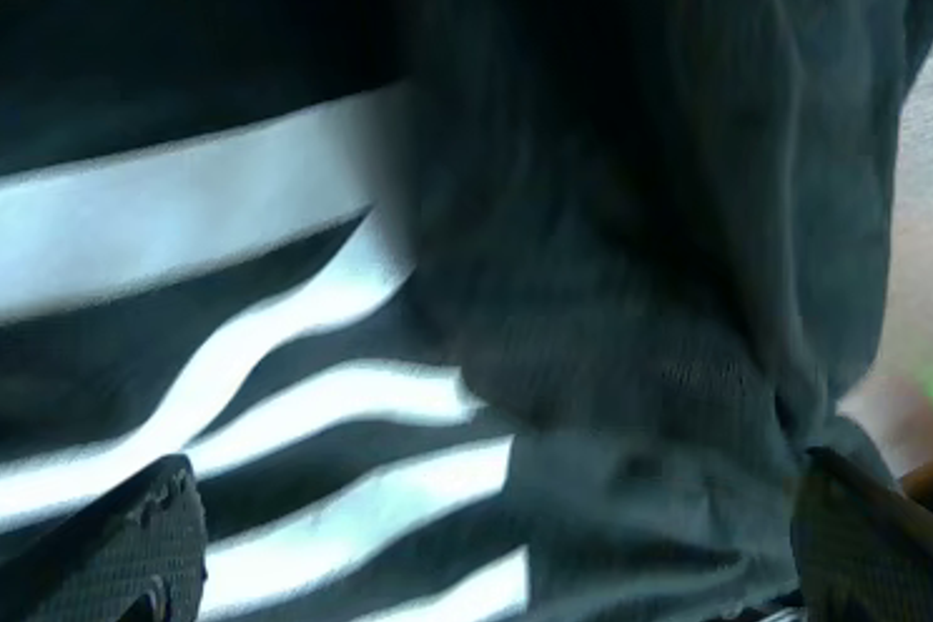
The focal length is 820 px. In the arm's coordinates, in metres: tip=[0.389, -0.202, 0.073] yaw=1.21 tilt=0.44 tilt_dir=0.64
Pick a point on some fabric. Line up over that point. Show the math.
Fabric: pixel (354, 191)
Where the gripper would land: (390, 242)
Gap right in the image ≈ -0.005 m
Gap up in the image ≈ 0.010 m
Image right, in the arm's axes = (cos(yaw), sin(yaw)) = (cos(1.21), sin(1.21)) = (0.353, 0.936)
Image up, in the arm's axes = (-sin(yaw), cos(yaw)) = (-0.936, 0.353)
Move = gap right × image right + gap up × image up = -0.005 × (0.353, 0.936) + 0.010 × (-0.936, 0.353) = (-0.011, -0.001) m
Target = tip + move = (0.389, -0.202) + (-0.011, -0.001) = (0.378, -0.203) m
Length of the move = √((-0.011)² + (-0.001)²) = 0.011 m
Lined up before moving (within 0.02 m)? 0.011 < 0.02, so yes
